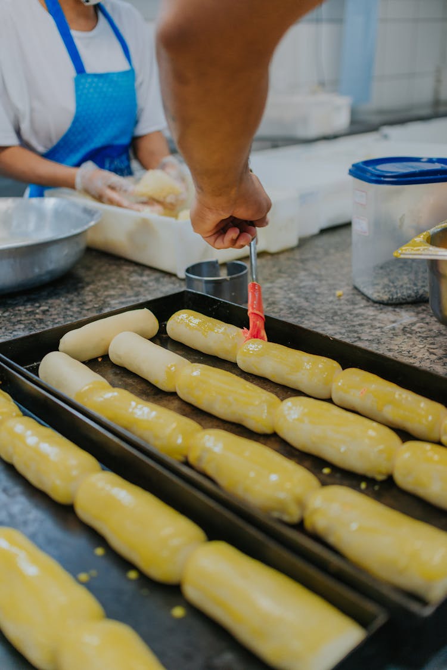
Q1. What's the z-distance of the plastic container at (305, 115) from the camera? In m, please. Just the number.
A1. 2.999

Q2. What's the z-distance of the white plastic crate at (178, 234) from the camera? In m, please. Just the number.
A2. 1.706

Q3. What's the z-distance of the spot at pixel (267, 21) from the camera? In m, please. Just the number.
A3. 1.052

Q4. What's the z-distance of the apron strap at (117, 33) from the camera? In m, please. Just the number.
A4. 2.094

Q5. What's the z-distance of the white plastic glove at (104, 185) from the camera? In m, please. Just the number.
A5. 1.874

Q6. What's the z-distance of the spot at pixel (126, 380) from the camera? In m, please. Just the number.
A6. 1.417

